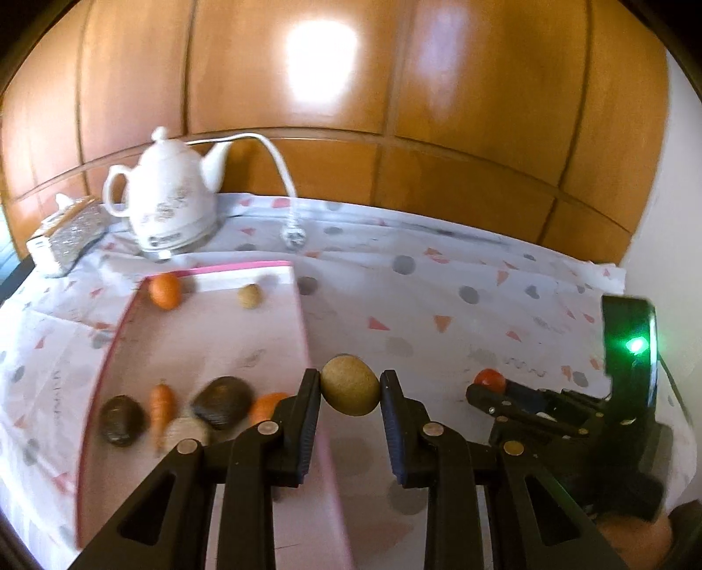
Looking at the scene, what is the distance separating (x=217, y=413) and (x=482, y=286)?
0.363 metres

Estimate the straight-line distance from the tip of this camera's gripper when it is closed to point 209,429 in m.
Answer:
0.105

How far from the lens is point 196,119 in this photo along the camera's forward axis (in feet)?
1.163

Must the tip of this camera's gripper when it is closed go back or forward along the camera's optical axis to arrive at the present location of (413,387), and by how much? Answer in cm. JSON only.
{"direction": "forward", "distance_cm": 9.4}

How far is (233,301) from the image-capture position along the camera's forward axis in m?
0.276

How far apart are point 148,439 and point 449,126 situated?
0.572 metres

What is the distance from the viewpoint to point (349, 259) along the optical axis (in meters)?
0.352

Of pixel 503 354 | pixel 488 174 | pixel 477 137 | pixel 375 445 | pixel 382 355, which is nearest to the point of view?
pixel 375 445

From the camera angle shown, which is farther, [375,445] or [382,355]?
[382,355]

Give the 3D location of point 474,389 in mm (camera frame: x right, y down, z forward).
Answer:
(102, 68, 193)

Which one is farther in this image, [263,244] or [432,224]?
[432,224]

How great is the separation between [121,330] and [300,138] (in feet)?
1.305

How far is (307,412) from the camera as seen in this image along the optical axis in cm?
9.0

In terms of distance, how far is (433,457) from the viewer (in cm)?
6.9

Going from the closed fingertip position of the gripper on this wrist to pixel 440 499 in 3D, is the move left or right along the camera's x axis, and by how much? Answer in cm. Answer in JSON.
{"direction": "right", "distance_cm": 2.3}

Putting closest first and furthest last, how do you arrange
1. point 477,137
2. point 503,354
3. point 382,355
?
point 382,355 → point 503,354 → point 477,137

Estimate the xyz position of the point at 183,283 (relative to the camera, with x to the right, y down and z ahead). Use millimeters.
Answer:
(-191, -25, 271)

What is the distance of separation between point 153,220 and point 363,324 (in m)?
0.322

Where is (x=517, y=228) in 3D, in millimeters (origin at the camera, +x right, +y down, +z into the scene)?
(358, -163, 475)

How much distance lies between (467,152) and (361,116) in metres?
0.198

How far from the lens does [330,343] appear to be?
25.0 centimetres

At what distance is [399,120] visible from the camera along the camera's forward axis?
370mm

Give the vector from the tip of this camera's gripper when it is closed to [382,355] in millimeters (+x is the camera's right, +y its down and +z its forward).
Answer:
(33, 13, 118)

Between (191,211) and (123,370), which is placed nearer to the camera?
(123,370)

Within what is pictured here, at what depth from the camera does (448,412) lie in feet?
0.681

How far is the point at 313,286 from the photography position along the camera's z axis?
0.309 meters

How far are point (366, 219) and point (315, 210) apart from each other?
0.301ft
